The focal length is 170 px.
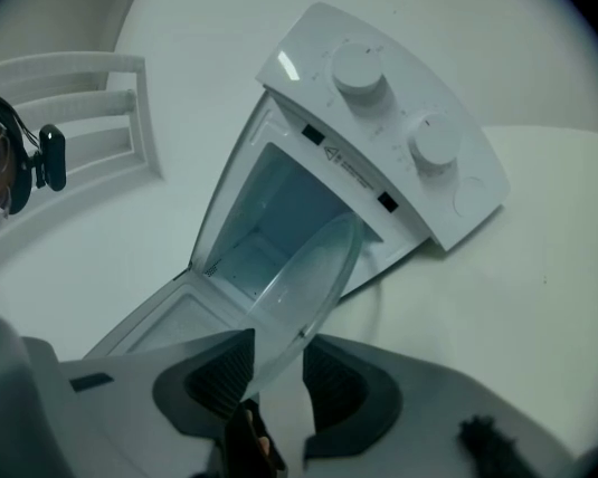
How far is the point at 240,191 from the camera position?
20.8cm

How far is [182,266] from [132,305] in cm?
24.5

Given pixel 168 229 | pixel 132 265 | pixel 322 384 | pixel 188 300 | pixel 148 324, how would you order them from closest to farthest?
pixel 322 384, pixel 148 324, pixel 188 300, pixel 132 265, pixel 168 229

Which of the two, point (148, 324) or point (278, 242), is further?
point (278, 242)

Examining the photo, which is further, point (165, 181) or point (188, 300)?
point (165, 181)

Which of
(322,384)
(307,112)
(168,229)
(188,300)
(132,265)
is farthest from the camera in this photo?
(168,229)

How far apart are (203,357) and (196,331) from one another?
0.858ft

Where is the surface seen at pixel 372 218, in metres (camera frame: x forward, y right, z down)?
(0.182, 0.082, -0.023)

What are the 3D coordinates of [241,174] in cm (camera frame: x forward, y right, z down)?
(19.2, -6.8, -7.9)

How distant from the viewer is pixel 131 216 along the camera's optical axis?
22.16 inches

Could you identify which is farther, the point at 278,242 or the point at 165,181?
the point at 165,181

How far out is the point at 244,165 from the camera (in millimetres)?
186

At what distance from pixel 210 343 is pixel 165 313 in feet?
0.79

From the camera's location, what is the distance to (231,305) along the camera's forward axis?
0.32 metres

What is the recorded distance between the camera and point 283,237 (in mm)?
521

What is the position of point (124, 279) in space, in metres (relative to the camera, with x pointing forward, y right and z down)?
(0.415, -0.624, 0.142)

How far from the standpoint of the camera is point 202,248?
0.889 ft

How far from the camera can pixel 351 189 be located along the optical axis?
0.17 metres

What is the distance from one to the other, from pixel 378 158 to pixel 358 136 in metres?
0.03

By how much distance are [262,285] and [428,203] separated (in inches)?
14.91

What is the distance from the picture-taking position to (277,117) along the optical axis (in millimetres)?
153

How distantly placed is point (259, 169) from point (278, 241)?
0.34 meters

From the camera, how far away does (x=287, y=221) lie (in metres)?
0.49
